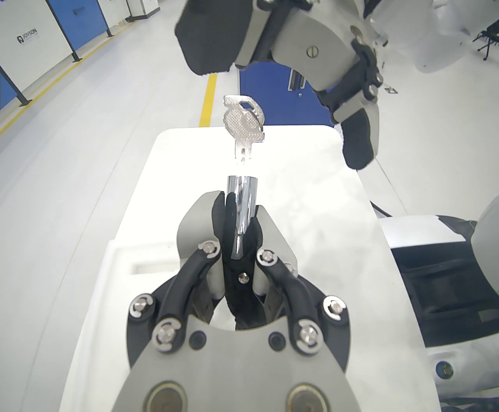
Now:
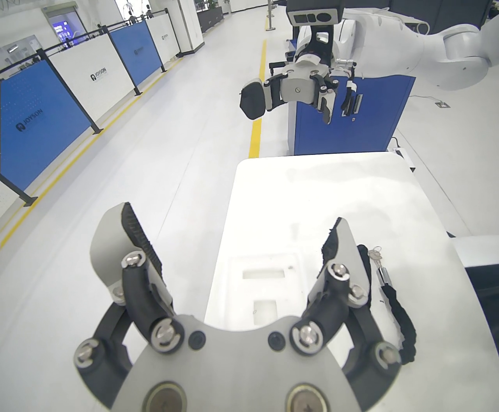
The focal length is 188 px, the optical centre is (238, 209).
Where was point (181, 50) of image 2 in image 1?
[131, 13]
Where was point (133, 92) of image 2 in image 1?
[71, 57]
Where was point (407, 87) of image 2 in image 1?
hidden
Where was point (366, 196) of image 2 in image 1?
[295, 172]
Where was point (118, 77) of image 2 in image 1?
[52, 40]
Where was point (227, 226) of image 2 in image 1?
[130, 207]
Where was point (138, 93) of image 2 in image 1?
[76, 59]
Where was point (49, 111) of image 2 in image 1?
out of view
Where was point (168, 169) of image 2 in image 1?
[103, 146]
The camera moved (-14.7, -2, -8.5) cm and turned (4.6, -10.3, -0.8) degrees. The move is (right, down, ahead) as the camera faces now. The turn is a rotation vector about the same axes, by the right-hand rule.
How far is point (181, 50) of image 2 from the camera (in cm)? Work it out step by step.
In image 1: (131, 13)
Lens distortion: too large to triangulate
Depth by eye: about 489.3 cm
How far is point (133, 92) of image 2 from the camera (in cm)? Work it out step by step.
In image 1: (71, 57)
Lens distortion: too large to triangulate
Depth by eye: about 358.3 cm
